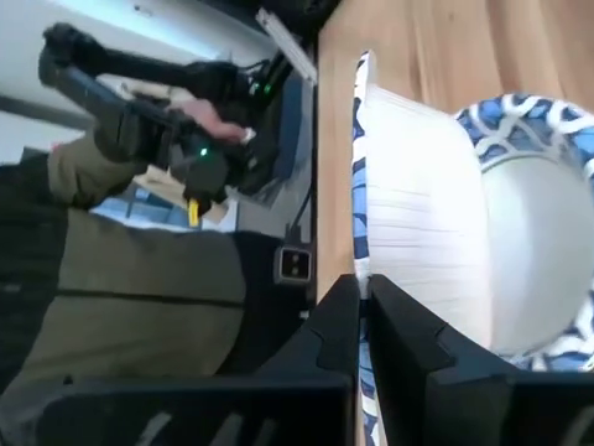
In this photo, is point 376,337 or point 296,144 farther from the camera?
point 296,144

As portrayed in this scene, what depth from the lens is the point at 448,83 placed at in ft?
1.22

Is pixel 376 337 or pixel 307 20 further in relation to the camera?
pixel 307 20

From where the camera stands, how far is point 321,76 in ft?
2.12

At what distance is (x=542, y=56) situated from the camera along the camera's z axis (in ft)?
0.93

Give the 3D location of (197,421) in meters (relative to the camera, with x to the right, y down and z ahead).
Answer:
(-0.009, 0.018, 0.037)

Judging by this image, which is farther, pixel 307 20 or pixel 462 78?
pixel 307 20

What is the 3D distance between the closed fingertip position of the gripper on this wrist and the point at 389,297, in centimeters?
2.1

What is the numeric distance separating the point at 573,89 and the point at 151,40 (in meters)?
2.99

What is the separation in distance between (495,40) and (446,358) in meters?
0.35

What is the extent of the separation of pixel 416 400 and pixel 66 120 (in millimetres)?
4114

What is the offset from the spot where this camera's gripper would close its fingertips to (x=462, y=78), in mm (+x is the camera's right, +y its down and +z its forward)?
(132, -150, 246)

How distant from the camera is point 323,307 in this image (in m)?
0.08

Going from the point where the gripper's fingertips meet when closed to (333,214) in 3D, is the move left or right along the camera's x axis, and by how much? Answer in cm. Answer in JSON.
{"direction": "right", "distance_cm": 3.0}

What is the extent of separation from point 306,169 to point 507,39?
0.36 meters

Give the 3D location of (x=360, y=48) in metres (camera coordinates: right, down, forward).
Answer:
(0.088, -0.238, 0.543)

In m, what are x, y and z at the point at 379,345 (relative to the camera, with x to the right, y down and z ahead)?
(0.017, 0.026, 0.084)

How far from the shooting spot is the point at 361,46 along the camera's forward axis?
54.1 cm

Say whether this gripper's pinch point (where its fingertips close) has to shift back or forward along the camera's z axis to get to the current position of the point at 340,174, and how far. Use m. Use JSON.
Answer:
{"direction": "forward", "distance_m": 0.424}

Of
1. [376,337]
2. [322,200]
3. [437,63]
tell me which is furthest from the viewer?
[322,200]

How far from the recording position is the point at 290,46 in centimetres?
67.2

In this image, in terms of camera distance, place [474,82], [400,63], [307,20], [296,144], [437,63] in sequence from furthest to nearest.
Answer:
[296,144]
[307,20]
[400,63]
[437,63]
[474,82]

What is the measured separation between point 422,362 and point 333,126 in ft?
1.77

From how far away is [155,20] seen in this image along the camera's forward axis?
2.80m

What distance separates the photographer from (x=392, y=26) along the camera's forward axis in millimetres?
477

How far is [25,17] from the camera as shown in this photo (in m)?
2.65
